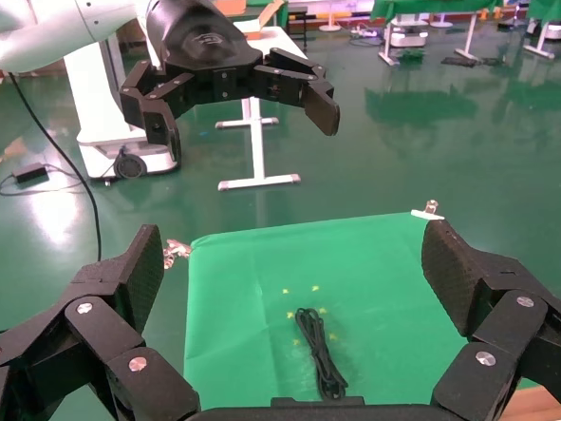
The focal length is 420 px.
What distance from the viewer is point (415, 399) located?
616mm

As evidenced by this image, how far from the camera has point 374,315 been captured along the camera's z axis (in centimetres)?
75.5

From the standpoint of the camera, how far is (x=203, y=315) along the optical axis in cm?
75.4

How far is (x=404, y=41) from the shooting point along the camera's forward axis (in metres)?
3.068

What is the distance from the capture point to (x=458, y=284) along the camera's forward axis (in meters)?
0.124

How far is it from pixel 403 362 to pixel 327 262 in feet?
0.875

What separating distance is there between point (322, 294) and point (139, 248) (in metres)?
0.703

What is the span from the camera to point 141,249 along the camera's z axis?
0.125 metres

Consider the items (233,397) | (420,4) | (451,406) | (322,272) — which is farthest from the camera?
(420,4)

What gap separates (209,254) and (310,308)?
10.41 inches

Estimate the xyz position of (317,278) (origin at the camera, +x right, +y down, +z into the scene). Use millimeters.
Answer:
(73, 138, 836)

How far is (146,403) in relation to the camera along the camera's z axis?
0.233ft

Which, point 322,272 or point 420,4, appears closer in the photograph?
point 322,272

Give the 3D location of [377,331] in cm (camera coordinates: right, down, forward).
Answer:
(16.8, 21.0, 72.4)

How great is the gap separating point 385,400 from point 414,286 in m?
0.265

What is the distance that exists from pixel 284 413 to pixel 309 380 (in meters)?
0.621

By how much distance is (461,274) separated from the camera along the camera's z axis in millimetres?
121

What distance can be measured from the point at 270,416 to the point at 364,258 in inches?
33.19

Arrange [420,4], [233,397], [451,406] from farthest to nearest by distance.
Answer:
[420,4] → [233,397] → [451,406]

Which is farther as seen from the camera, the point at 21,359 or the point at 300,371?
the point at 300,371

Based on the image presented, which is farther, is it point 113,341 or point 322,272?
point 322,272

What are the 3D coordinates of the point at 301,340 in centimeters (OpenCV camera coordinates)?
(3.5, 22.2, 70.8)

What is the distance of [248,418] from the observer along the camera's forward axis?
6.7 cm
